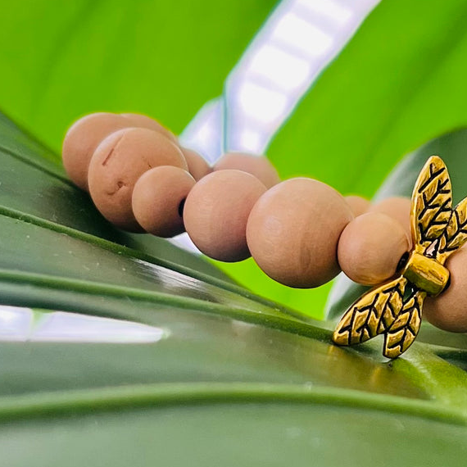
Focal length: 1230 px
the bee wing at (431,201) size along longest axis = 10 mm
the gold bee charm at (417,268) size along longest axis = 24 mm
the bee wing at (431,201) / the gold bee charm at (417,268) distance = 9 mm
the bee wing at (431,201) breadth = 5 mm
